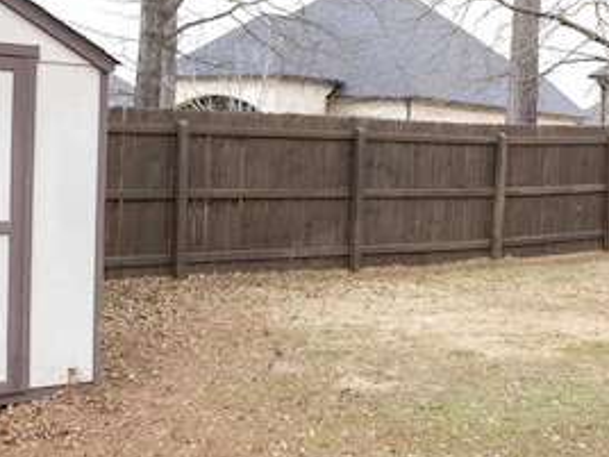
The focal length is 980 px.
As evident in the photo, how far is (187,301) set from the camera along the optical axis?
930 cm

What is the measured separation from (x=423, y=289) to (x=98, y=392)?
5.16m

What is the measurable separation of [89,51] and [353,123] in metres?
5.55

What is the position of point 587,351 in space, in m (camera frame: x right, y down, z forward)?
(2.15, 0.93, 7.88)

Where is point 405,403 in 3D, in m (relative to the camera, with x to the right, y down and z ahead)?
(0.61, 1.07, 6.22)

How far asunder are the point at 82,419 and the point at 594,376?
3.50m

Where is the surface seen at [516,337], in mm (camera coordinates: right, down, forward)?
(1726, 891, 8375)

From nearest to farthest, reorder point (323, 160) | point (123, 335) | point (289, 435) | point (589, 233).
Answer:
point (289, 435), point (123, 335), point (323, 160), point (589, 233)

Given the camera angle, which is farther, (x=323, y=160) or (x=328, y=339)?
(x=323, y=160)

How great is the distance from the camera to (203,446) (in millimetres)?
5330

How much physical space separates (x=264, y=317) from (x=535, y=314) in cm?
257

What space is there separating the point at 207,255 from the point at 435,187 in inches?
129

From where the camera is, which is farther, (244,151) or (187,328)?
(244,151)

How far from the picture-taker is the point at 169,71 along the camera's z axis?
13478mm

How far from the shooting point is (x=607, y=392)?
258 inches

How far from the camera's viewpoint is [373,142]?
11.5m

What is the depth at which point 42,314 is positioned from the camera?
606 cm

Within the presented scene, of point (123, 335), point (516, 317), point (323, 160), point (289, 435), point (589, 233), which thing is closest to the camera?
point (289, 435)

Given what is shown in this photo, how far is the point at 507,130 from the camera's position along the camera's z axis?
1283cm

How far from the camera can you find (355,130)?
11.3 m

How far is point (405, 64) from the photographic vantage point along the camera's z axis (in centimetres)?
2649

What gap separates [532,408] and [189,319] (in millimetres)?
3390

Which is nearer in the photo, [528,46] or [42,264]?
[42,264]
